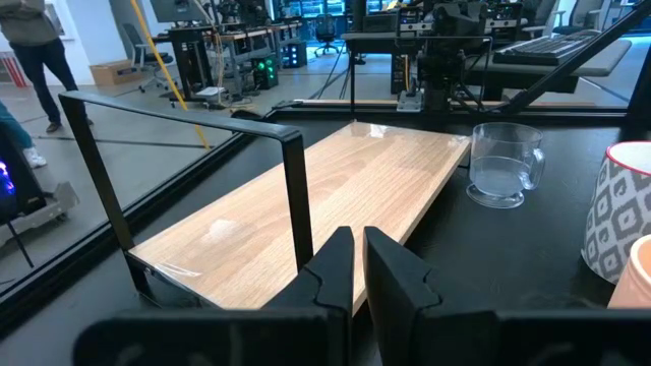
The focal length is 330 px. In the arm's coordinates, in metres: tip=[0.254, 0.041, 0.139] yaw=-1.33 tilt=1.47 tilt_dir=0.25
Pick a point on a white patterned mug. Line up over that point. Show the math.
White patterned mug: at (617, 224)
Going straight down, the gripper lands: below the image
Offset right in the image ≈ 0.210 m
Offset up in the image ≈ 0.126 m
Image right, in the arm's axes = (cos(yaw), sin(yaw)) = (cos(-1.33), sin(-1.33)) = (0.238, -0.971)
Image up, in the arm's axes = (-sin(yaw), cos(yaw)) = (0.971, 0.238)
Move = offset right · image right + offset up · image up = 0.210 · (0.238, -0.971) + 0.126 · (0.971, 0.238) = (0.172, -0.174) m
Target = tip + move = (0.254, 0.041) + (0.172, -0.174) = (0.426, -0.133) m
Distance to move = √(0.172² + (-0.174)²) = 0.245 m
Lined up before the move (within 0.02 m)? 0.245 ≥ 0.02, so no
